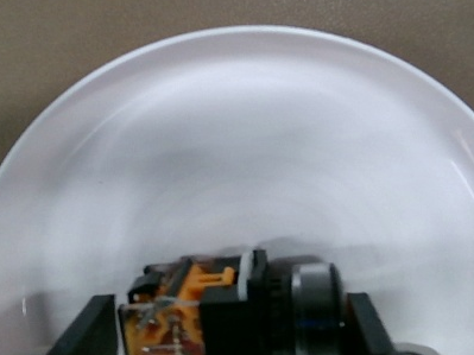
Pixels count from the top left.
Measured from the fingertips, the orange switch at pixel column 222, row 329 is 3.0cm away.
